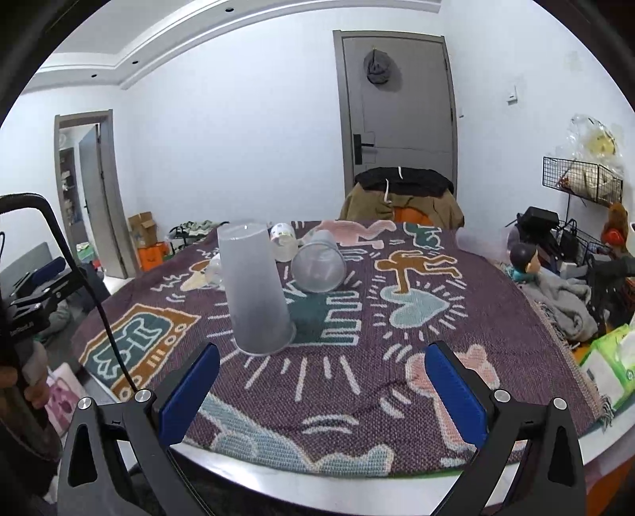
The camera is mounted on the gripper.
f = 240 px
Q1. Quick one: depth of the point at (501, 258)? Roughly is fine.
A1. I'd say 42 centimetres.

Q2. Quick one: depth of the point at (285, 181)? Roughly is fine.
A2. I'd say 183 centimetres.

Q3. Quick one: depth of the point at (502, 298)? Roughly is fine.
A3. I'd say 32 centimetres.

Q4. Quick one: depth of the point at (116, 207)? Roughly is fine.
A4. I'd say 195 centimetres.

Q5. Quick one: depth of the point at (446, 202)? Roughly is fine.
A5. I'd say 98 centimetres.

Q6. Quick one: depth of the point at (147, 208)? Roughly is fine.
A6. I'd say 214 centimetres.

